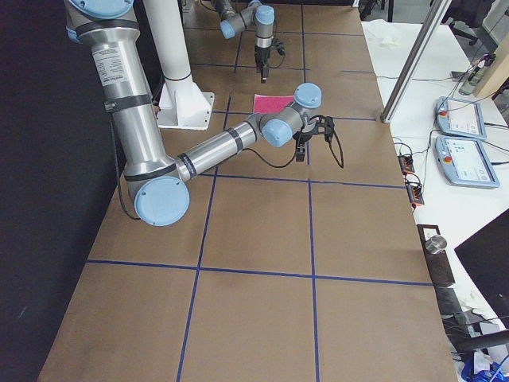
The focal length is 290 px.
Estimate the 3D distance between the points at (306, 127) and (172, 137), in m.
0.723
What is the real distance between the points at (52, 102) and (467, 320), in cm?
153.6
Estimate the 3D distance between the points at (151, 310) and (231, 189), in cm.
53.0
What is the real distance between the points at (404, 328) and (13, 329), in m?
1.166
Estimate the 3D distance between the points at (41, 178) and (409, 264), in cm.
124.0
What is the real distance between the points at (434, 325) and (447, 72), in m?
1.628
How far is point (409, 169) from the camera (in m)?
1.371
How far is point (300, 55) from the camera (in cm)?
177.7
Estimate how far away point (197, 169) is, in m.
0.833
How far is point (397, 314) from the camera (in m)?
0.935
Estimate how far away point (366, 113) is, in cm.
147.9
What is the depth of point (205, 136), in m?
1.380
